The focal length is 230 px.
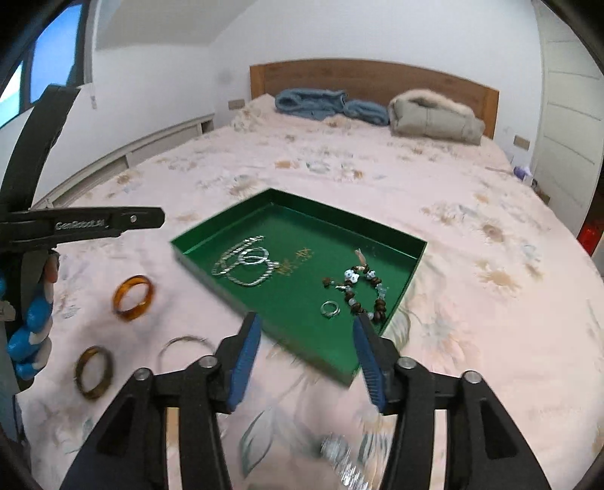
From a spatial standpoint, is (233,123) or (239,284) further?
(233,123)

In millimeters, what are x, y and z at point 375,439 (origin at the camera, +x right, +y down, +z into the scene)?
(56, 152, 143)

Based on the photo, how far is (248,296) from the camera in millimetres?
268

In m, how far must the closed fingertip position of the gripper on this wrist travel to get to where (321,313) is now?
0.12

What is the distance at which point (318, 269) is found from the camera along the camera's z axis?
0.30 metres

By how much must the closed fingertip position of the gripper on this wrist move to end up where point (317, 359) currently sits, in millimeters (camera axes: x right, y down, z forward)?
(8, 50, 55)

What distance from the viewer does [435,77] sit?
1030mm

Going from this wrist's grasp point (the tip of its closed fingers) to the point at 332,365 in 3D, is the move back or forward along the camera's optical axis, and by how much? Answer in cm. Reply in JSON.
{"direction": "forward", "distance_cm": 4.5}

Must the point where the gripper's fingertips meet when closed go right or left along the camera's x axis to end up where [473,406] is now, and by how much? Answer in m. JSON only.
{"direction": "right", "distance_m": 0.052}

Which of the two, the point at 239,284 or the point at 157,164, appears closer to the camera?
the point at 239,284

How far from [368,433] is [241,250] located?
0.931ft

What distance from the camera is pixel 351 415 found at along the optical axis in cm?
16.2

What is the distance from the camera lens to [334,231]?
0.37 m

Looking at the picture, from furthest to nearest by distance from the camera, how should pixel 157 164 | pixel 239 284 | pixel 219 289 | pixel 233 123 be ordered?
pixel 233 123 → pixel 157 164 → pixel 239 284 → pixel 219 289

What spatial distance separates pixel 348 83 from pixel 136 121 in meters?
1.47

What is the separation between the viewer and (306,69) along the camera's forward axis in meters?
1.28

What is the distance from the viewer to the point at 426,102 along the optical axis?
95.8 cm

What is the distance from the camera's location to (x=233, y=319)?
0.24 meters

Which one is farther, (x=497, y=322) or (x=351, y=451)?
(x=497, y=322)

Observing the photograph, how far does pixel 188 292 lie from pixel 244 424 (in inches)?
7.10

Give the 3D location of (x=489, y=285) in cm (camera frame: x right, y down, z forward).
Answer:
(26.1, 4.1, 25.8)

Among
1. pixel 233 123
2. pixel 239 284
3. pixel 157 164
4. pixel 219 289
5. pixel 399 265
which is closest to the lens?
pixel 219 289

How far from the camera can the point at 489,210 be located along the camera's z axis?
1.441 ft

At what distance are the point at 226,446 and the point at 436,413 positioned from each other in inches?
7.35

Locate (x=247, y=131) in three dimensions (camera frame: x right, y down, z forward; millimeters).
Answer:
(-334, -705, 1140)

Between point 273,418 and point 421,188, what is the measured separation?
561 millimetres

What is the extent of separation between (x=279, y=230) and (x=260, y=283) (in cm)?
11.8
